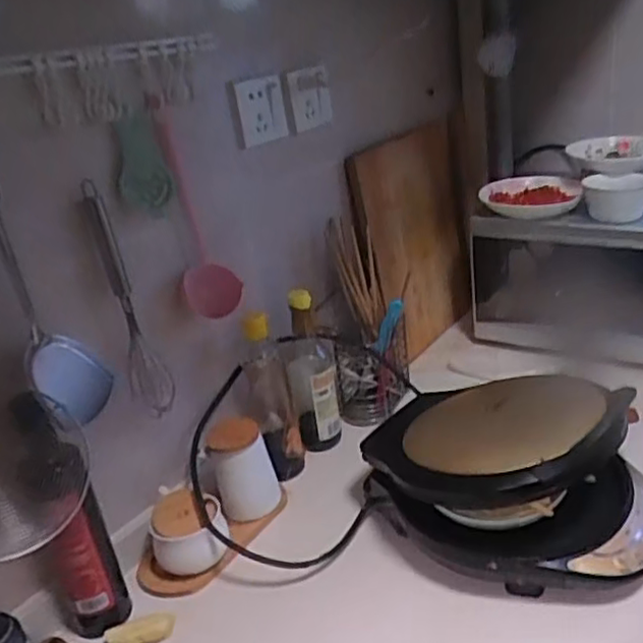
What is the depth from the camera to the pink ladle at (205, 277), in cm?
77.0
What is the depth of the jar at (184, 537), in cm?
78.9
